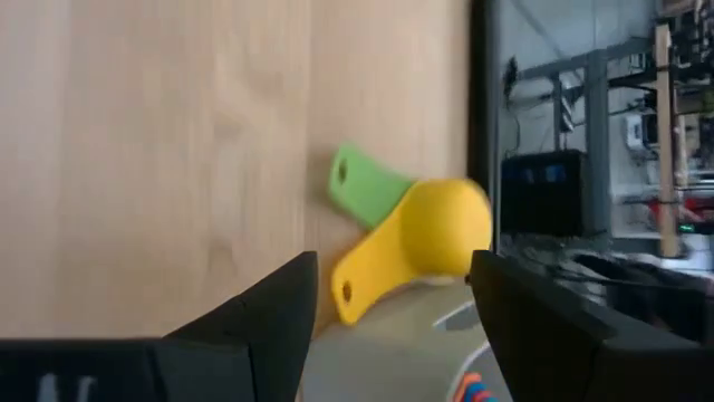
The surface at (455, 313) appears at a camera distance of 18.1 cm.
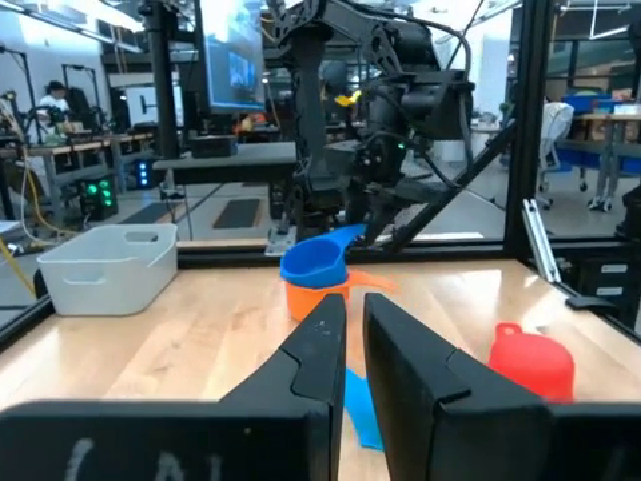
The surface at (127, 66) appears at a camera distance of 483.1 cm.
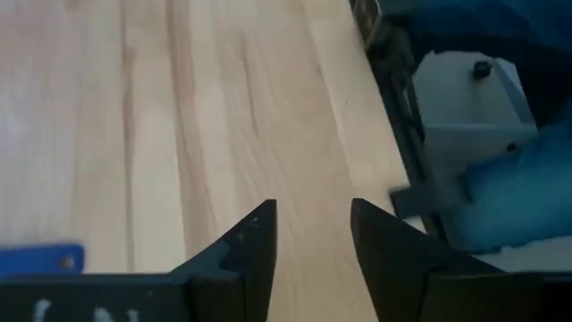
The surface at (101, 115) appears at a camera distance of 26.7 cm.
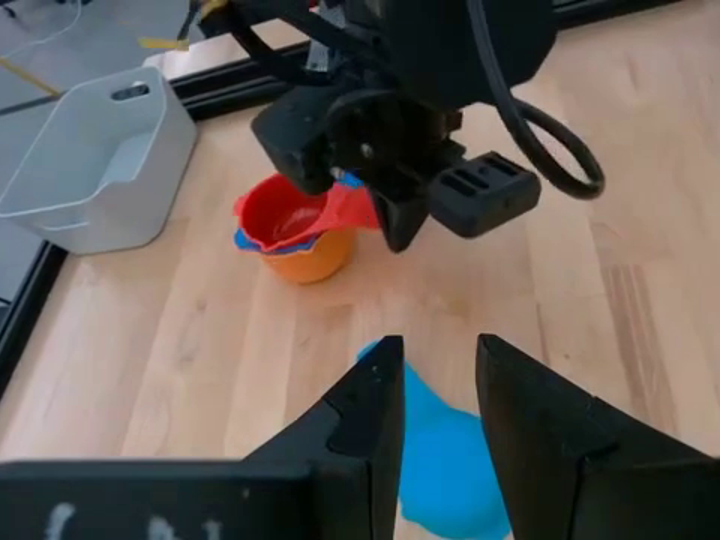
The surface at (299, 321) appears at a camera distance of 39.8 cm.
